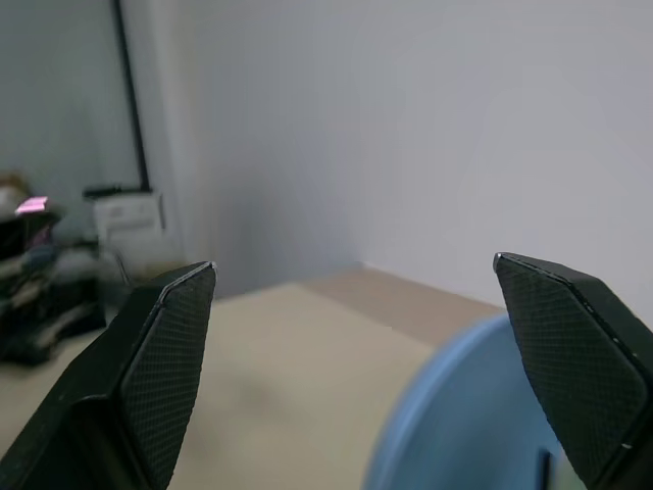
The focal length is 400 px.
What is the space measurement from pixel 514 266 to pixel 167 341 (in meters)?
0.08

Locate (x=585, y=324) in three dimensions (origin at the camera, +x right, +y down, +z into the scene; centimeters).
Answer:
(4.5, 1.4, 6.9)

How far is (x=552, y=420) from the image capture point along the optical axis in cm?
8.0

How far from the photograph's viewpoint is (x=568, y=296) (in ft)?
0.24

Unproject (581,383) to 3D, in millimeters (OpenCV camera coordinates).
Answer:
(46, 25, 71)

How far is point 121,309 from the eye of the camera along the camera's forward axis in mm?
69

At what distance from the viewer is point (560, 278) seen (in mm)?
76

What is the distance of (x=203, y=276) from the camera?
92mm

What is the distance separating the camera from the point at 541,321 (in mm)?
83

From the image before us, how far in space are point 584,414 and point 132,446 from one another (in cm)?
7.5

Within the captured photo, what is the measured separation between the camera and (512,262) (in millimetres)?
95

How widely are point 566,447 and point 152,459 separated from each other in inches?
2.93

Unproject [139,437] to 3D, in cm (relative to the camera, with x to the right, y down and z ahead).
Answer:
(-2.8, 3.0, 6.1)

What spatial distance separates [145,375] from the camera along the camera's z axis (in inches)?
2.47

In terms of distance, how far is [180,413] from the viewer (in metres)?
0.07
